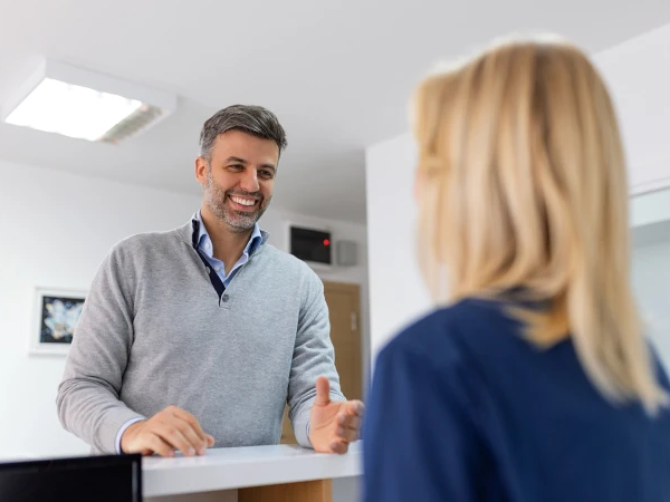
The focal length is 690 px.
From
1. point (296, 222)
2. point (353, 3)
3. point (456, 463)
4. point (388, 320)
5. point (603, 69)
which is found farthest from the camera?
point (296, 222)

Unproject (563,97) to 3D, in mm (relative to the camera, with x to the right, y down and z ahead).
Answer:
(196, -132, 601)

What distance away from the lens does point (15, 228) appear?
13.6 ft

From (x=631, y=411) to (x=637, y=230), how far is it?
98.8 inches

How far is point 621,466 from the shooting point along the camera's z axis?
0.53m

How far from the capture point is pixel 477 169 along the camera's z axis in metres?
0.58

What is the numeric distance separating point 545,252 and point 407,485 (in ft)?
0.71

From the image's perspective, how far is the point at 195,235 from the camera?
60.1 inches

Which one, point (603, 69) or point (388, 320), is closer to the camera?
point (603, 69)

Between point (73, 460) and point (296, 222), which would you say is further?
point (296, 222)

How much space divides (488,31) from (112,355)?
6.88ft

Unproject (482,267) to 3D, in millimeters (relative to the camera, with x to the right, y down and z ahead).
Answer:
(121, 13, 569)

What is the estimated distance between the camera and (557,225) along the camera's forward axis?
0.55 m

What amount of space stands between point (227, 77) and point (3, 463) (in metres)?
2.56

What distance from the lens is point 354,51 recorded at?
9.48ft

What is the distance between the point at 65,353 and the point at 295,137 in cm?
195

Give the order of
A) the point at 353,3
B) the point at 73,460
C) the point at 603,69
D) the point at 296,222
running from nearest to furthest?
the point at 73,460
the point at 353,3
the point at 603,69
the point at 296,222

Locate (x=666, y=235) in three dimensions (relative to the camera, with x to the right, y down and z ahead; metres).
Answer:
(1.30, -0.06, 2.75)

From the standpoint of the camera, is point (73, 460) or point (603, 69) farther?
point (603, 69)

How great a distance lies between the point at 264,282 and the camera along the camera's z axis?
1.52 m

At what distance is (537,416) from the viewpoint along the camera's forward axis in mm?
510

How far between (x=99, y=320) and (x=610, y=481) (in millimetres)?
1026

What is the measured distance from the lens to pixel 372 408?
1.78 ft
